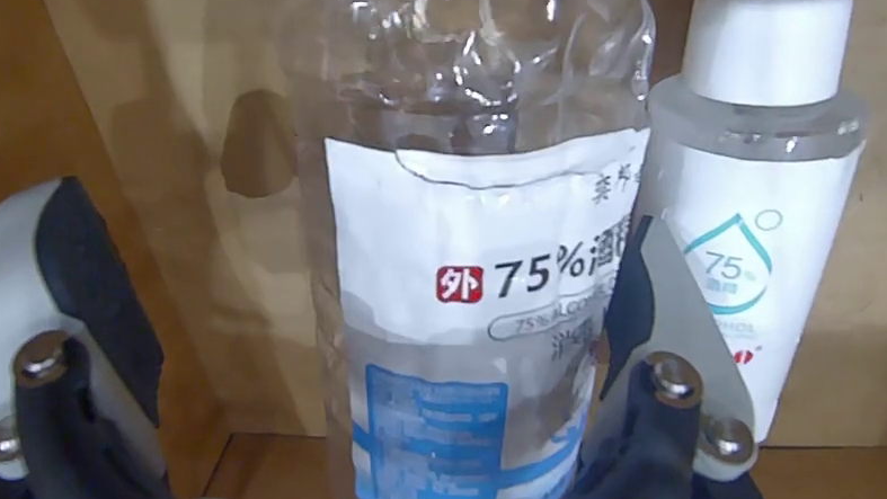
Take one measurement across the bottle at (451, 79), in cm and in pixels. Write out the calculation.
True size ≈ 5.6 cm
Edges: (291, 98), (649, 56)
Size in the image = √((649 - 291)² + (98 - 56)²) = 360 px
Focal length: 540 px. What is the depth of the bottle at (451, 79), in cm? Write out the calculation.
Distance = focal length · true size / size in the image = 540 · 5.6 / 360 = 8.4 cm
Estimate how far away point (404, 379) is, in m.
0.10
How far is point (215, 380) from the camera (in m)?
0.21
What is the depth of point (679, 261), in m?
0.10
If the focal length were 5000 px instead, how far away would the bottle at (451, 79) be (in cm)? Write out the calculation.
Distance = focal length · true size / size in the image = 5000 · 5.6 / 360 = 77.8 cm
